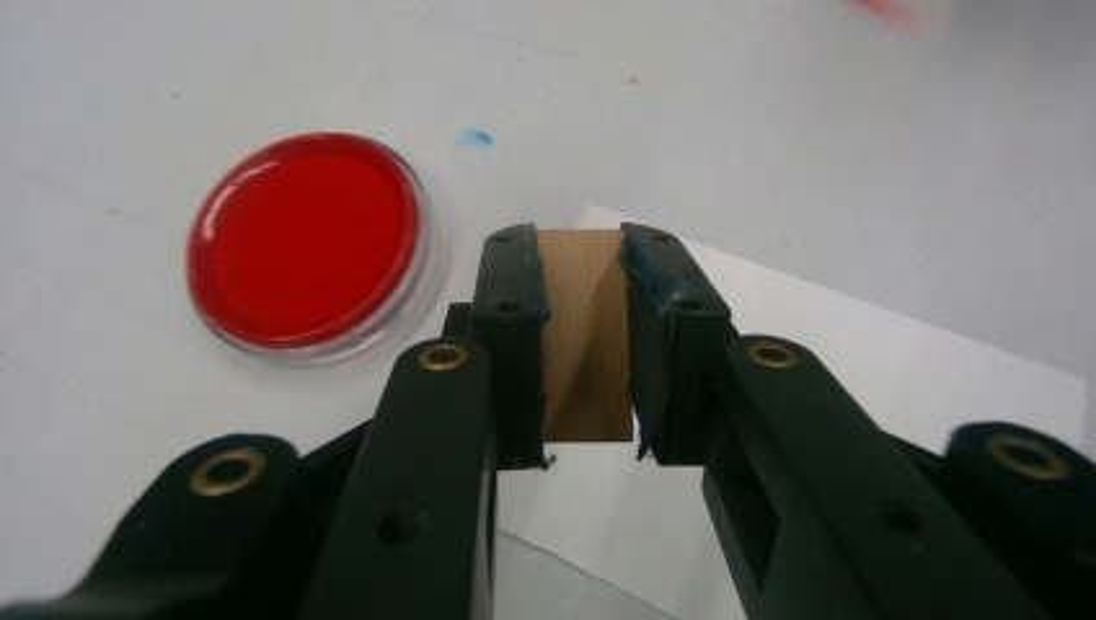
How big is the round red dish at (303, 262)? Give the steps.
True size ≈ 7.6 cm
Edge pixels: (189, 245), (420, 245)
Size in pixels = 420 − 189 = 231 px
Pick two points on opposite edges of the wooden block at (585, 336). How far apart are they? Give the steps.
True size ≈ 3.9 cm
Edge pixels: (581, 232), (589, 441)
Size in pixels = √((589 − 581)² + (441 − 232)²) = 209 px
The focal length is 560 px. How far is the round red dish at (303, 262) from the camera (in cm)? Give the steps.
Distance from the camera = focal length × true size / size in pixels = 560 × 7.6 / 231 = 18.4 cm
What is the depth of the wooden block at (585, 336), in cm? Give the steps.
Distance from the camera = focal length × true size / size in pixels = 560 × 3.9 / 209 = 10.4 cm
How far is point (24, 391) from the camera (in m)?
0.18
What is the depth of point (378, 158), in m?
0.19
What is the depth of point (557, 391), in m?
0.10
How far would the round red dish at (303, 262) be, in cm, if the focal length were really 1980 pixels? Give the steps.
Distance from the camera = focal length × true size / size in pixels = 1980 × 7.6 / 231 = 65.1 cm
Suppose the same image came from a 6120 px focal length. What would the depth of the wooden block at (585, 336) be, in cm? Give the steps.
Distance from the camera = focal length × true size / size in pixels = 6120 × 3.9 / 209 = 114.2 cm
